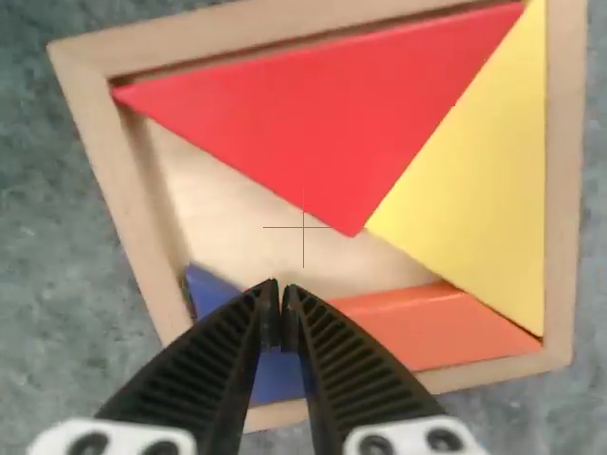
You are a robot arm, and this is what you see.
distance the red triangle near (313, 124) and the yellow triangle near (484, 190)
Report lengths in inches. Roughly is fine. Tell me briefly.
About 2 inches.
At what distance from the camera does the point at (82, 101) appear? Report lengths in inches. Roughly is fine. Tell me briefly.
Roughly 4 inches from the viewpoint.
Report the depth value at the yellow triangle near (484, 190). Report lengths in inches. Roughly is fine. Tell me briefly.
The yellow triangle near (484, 190) sits about 4 inches away.
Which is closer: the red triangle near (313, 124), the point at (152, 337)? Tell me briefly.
The red triangle near (313, 124) sits closer.
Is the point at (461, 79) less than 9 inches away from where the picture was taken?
Yes.
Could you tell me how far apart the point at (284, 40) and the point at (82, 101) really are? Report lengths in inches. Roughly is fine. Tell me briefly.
About 2 inches.
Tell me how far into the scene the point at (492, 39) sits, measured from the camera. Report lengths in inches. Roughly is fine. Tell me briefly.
Somewhere near 4 inches.
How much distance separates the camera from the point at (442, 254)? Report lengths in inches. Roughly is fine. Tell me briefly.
Its depth is about 5 inches.
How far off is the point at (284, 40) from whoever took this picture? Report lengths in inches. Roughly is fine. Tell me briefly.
It's 4 inches away.
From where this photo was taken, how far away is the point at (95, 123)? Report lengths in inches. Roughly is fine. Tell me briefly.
Roughly 4 inches.
